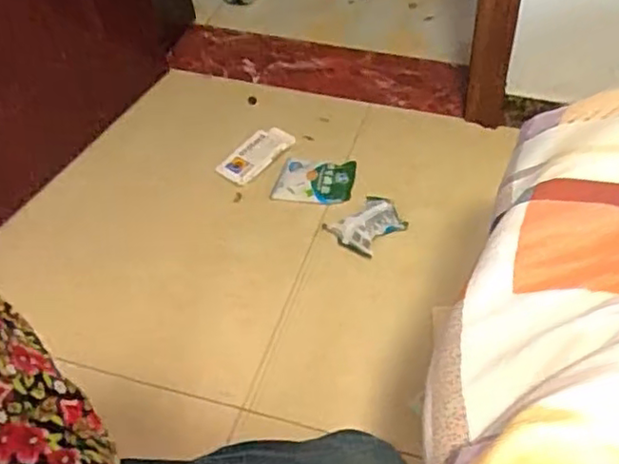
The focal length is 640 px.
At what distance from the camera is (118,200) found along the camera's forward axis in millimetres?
1380

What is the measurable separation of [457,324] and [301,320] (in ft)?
2.078

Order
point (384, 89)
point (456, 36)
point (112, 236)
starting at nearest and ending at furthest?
1. point (112, 236)
2. point (384, 89)
3. point (456, 36)

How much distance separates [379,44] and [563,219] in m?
1.375

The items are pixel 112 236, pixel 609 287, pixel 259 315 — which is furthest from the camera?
pixel 112 236

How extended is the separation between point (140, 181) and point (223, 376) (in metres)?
0.524

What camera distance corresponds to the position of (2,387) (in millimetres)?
294

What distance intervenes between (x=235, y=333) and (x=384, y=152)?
1.643ft

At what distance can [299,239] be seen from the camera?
48.42 inches

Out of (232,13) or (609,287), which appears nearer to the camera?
(609,287)

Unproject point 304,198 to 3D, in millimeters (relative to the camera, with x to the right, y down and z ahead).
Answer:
(-8, -68, 1287)

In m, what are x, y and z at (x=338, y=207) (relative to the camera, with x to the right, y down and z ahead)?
(0.058, -0.048, 1.269)

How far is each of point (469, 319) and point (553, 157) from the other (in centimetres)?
22.1

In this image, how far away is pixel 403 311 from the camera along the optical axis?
1182 mm

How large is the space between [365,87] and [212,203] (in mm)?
478

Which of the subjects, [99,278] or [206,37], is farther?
[206,37]

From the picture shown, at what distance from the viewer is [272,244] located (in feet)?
4.034

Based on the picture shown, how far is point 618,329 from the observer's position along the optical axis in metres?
0.473

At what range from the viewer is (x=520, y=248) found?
22.61 inches

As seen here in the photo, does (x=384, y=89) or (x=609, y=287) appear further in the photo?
(x=384, y=89)

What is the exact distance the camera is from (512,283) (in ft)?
1.808

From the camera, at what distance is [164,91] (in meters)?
1.606

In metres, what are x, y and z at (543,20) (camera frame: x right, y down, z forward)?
(0.477, -0.432, 1.263)
